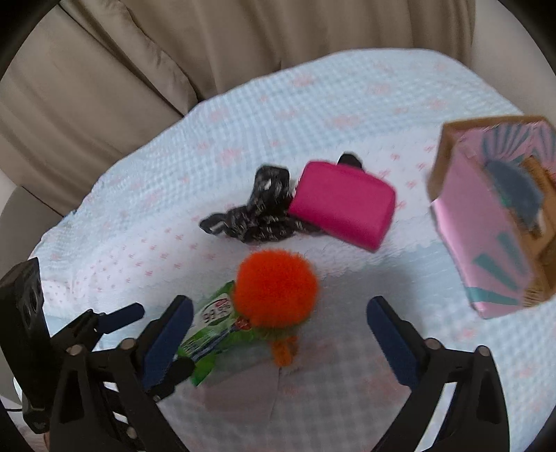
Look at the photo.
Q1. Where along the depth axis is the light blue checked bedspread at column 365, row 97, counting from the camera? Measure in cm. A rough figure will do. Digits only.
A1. 30

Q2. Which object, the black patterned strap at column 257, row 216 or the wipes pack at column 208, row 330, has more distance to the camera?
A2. black patterned strap

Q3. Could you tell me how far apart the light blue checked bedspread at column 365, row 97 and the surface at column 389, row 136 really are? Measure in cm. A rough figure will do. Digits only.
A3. 12

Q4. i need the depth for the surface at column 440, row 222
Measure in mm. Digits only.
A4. 172

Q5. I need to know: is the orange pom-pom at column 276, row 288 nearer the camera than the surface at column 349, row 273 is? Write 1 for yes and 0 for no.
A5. 1

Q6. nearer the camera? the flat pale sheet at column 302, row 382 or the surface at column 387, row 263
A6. flat pale sheet at column 302, row 382

